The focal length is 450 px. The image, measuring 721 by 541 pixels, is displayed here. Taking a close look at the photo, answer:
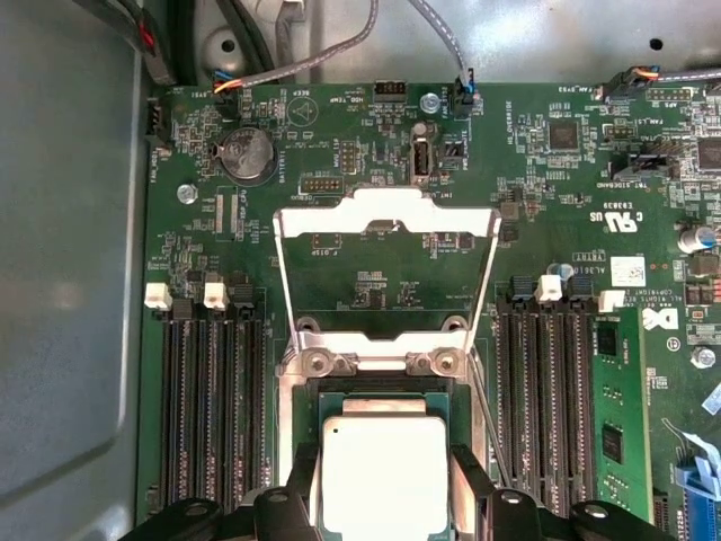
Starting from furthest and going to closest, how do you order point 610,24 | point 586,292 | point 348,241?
point 610,24 → point 348,241 → point 586,292

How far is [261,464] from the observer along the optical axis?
0.534 ft

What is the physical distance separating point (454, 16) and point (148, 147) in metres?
0.14

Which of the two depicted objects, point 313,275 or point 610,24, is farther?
point 610,24

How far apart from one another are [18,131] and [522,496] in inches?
5.95

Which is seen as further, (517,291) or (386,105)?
(386,105)

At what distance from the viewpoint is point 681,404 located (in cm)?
16.5

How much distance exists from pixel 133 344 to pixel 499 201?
14.9 cm

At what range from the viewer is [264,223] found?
17.2 centimetres

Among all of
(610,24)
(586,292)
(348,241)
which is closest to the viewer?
(586,292)

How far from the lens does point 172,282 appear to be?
0.17 m

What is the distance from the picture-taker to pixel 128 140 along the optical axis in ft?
0.54

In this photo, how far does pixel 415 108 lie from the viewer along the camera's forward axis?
6.88 inches

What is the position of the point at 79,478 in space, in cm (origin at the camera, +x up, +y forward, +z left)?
(-6.2, 13.5, 8.6)

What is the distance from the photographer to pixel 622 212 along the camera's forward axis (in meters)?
0.17

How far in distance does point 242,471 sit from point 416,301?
0.09 m

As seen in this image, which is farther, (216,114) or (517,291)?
(216,114)

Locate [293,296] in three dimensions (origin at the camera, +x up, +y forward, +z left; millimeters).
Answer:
(-8, 169, 25)

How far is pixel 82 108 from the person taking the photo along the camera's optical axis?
139 mm

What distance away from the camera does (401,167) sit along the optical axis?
0.568 feet

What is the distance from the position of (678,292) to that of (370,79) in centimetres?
15.0

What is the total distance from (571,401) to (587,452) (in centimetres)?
1.9

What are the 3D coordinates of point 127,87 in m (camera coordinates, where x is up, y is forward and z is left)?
(0.070, 0.165, 0.087)
